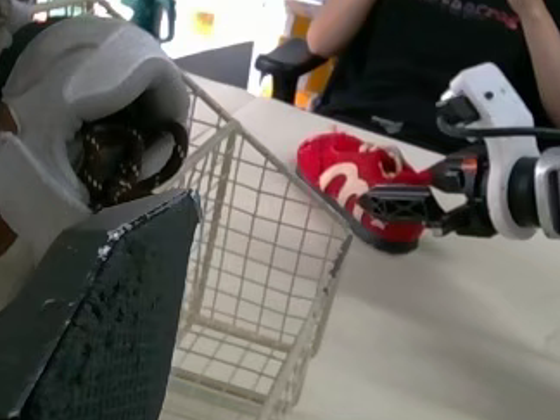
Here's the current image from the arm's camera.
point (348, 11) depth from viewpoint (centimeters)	125.0
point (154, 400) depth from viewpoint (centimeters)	8.5
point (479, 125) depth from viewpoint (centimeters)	45.4
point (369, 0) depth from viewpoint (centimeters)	122.5
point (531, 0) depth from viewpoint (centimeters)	96.5
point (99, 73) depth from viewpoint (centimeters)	21.8
